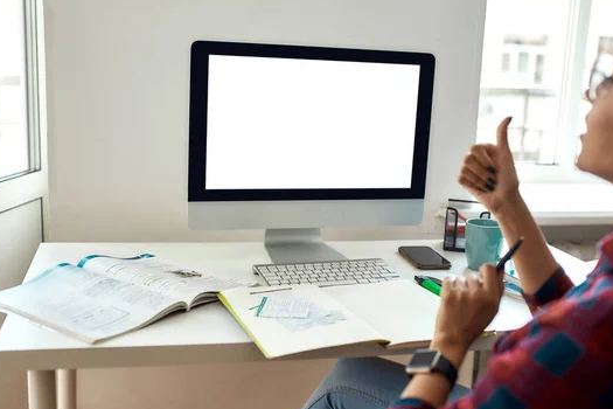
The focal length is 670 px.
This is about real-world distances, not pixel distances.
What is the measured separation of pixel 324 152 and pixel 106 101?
628 millimetres

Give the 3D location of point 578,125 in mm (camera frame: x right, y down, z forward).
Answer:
(936, -271, 2281)

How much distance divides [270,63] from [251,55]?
4cm

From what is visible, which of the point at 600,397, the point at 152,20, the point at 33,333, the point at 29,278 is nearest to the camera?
the point at 600,397

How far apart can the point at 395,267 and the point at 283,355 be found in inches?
21.8

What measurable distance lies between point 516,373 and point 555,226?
61.1 inches

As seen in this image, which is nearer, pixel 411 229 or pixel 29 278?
pixel 29 278

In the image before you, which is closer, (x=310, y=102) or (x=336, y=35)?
(x=310, y=102)

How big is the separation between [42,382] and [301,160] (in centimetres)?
67

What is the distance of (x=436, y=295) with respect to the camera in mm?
1310

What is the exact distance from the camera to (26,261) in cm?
174

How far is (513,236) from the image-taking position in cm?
117

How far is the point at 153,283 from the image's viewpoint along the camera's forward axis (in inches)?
49.8

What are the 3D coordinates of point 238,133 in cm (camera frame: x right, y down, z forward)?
(-14, -15, 139)

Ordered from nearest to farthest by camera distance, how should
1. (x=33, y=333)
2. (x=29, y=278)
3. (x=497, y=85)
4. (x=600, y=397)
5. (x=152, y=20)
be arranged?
(x=600, y=397) → (x=33, y=333) → (x=29, y=278) → (x=152, y=20) → (x=497, y=85)

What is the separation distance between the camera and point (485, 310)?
946 millimetres

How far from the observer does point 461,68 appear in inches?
75.6

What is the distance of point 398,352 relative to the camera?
1102 millimetres

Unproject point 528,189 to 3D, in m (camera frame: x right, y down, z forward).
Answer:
(0.76, -0.05, 2.27)

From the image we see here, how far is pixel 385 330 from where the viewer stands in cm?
113

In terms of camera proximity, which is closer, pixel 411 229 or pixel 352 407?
pixel 352 407

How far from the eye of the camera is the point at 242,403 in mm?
1929

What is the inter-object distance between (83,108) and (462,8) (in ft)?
3.53
